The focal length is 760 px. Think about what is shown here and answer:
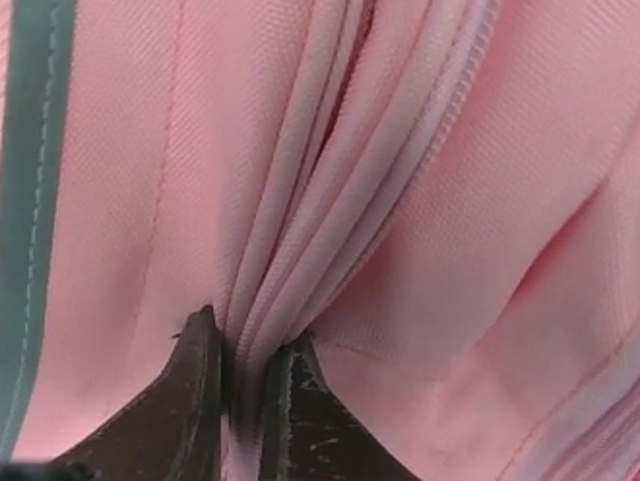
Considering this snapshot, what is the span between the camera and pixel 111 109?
136mm

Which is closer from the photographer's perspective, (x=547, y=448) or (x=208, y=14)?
(x=208, y=14)

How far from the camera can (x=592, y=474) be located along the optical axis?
0.17m

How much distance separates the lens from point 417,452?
0.16 metres

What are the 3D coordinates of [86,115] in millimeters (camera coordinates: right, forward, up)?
(-42, 135, 22)

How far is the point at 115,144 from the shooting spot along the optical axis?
13.8 centimetres

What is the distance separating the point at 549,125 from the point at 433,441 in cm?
7.2

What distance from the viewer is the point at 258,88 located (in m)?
0.12

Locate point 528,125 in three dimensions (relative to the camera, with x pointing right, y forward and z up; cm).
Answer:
(3.5, 13.0, 2.0)

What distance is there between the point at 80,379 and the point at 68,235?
34 millimetres

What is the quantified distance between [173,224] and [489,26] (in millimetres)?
67

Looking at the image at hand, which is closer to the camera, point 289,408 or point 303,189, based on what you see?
point 289,408

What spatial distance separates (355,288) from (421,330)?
1.7 cm

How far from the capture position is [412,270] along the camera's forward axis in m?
0.14

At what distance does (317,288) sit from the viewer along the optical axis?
128 millimetres

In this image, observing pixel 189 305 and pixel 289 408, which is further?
pixel 189 305

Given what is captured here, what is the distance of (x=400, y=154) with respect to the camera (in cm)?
12.2

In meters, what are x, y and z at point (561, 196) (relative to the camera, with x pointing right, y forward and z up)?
(0.042, 0.135, 0.008)

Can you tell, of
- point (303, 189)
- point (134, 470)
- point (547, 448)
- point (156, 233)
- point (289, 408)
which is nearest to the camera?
point (134, 470)

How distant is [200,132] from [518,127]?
0.179 feet

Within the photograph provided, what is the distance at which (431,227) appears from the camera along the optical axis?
0.14 meters

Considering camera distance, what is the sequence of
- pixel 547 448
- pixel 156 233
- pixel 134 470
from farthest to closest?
1. pixel 547 448
2. pixel 156 233
3. pixel 134 470

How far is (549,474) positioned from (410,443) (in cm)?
3.5
